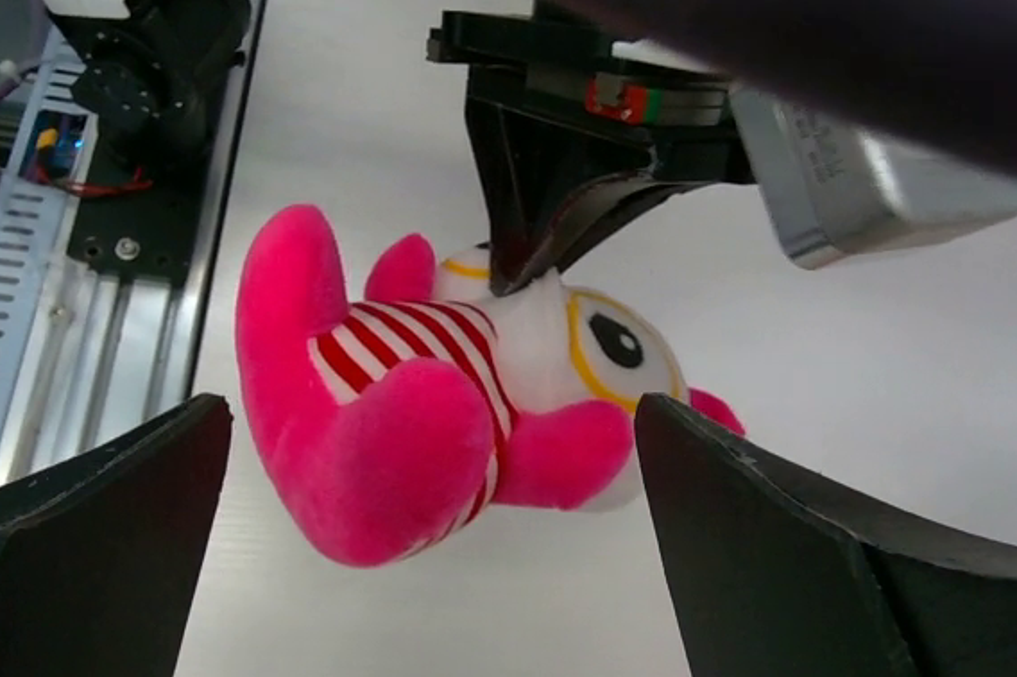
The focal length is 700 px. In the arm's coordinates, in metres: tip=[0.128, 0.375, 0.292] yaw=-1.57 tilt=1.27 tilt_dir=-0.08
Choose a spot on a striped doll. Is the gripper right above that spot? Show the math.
Striped doll: at (435, 400)
Where the gripper would land: (407, 438)
Error right in the image: about 0.006 m
Error up in the image: about 0.009 m
Image right, in the arm's axes = (cos(yaw), sin(yaw)) = (cos(-1.57), sin(-1.57)) = (0.001, -1.000)
Image up, in the arm's axes = (-sin(yaw), cos(yaw)) = (1.000, 0.001)
Move = error right * image right + error up * image up = 0.006 * (0.001, -1.000) + 0.009 * (1.000, 0.001) = (0.009, -0.006) m
New position = tip + move = (0.128, 0.375) + (0.009, -0.006) = (0.137, 0.369) m
Distance to move = sqrt(0.009^2 + (-0.006)^2) = 0.011 m
Lined up (within 0.02 m)? 0.011 < 0.02, so yes
